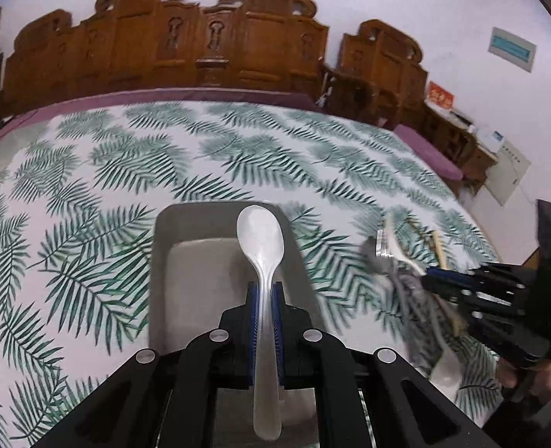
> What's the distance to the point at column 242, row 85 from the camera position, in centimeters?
107.8 centimeters
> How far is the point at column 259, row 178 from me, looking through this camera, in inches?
13.9 inches
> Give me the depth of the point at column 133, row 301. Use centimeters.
18.4 centimeters
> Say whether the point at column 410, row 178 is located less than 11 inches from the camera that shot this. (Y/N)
N
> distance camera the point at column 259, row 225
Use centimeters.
15.6 centimeters
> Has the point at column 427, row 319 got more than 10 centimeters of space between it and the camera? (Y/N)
Y
